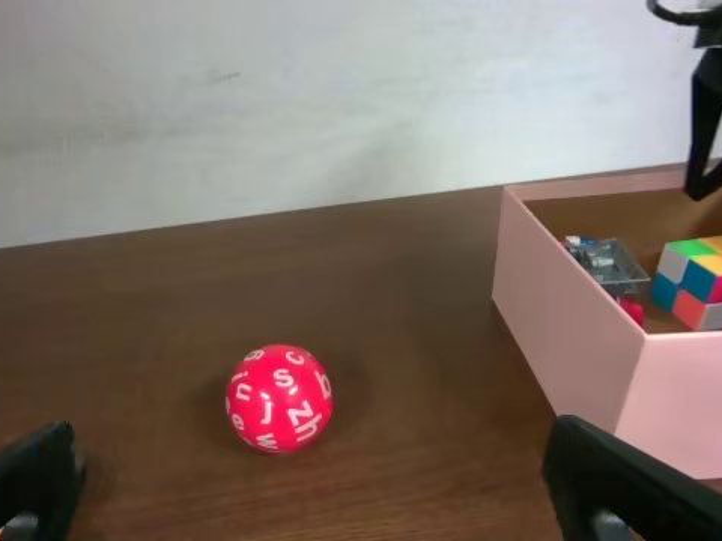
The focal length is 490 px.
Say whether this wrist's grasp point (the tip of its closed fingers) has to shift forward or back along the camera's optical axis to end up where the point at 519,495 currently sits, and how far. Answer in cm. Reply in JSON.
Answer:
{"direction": "forward", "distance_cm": 17.7}

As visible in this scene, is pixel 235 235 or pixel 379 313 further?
pixel 235 235

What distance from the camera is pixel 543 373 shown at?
1.098 feet

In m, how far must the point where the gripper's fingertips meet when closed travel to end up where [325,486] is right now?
0.205

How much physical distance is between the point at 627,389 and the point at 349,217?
40.7 cm

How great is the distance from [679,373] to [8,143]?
2.147 feet

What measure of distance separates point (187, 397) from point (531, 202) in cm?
29.6

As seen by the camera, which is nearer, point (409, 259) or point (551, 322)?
point (551, 322)

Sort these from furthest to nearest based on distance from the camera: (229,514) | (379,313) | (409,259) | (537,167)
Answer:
1. (537,167)
2. (409,259)
3. (379,313)
4. (229,514)

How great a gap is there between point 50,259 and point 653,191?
61.2 centimetres

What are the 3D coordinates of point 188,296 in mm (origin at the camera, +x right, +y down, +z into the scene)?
(-167, 26, 461)

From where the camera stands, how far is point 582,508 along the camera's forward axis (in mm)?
87

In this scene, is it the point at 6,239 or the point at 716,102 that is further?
the point at 6,239

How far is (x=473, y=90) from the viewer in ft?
1.959

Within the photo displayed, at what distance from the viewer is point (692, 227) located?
0.407 meters

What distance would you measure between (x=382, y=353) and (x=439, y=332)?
0.052 meters

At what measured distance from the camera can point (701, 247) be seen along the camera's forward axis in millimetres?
391

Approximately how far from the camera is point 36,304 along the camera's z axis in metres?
0.463

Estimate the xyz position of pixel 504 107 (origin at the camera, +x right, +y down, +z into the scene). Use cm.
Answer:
(17.4, -20.0, 61.5)

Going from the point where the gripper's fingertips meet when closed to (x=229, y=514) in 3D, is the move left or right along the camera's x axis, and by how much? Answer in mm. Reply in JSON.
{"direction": "left", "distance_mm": 64}

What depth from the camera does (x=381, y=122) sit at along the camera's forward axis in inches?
23.47

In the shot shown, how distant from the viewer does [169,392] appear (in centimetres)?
34.9

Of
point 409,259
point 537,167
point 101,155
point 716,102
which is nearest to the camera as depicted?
point 716,102

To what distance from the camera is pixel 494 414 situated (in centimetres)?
32.3

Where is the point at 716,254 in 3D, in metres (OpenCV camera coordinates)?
(0.260, -0.012, 0.380)

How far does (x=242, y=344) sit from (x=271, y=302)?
62mm

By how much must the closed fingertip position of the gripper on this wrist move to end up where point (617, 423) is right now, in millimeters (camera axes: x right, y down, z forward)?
(135, 41, 155)
